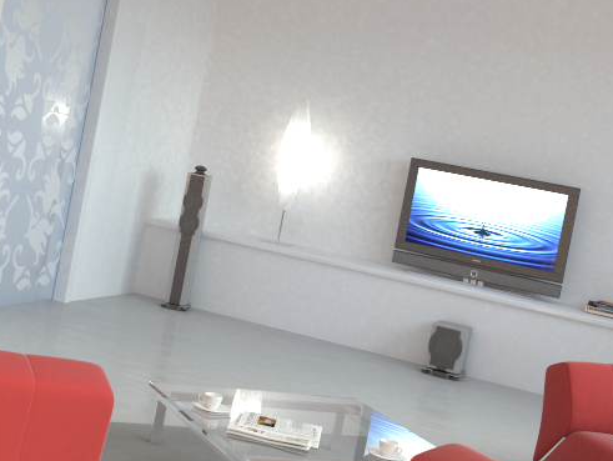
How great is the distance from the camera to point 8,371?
325cm

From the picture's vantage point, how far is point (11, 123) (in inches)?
290

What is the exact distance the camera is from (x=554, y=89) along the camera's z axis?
8.94 metres

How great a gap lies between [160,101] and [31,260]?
192 cm

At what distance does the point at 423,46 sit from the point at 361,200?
4.58ft

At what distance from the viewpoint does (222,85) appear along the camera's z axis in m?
9.83

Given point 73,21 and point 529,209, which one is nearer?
point 73,21

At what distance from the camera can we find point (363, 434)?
491 cm

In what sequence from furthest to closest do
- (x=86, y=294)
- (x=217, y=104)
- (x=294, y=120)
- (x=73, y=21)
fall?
1. (x=217, y=104)
2. (x=294, y=120)
3. (x=86, y=294)
4. (x=73, y=21)

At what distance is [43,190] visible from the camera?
26.0ft

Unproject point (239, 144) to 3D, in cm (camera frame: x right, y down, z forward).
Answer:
(-60, -77, 979)

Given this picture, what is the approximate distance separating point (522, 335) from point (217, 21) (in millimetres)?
3859

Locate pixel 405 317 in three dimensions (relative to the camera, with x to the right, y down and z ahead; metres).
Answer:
(0.77, 0.68, 8.72)

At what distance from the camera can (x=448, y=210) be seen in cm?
896

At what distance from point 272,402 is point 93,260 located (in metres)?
3.84

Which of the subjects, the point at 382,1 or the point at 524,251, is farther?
the point at 382,1

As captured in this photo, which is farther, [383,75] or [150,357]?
[383,75]

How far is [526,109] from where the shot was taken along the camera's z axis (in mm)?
9007

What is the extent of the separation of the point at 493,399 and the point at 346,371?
3.44 ft

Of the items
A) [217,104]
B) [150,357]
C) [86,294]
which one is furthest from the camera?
[217,104]

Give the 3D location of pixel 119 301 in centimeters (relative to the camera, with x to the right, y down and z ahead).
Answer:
(-150, 57, 886)

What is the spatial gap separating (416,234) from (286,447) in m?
4.78

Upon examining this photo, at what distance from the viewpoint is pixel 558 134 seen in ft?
29.3
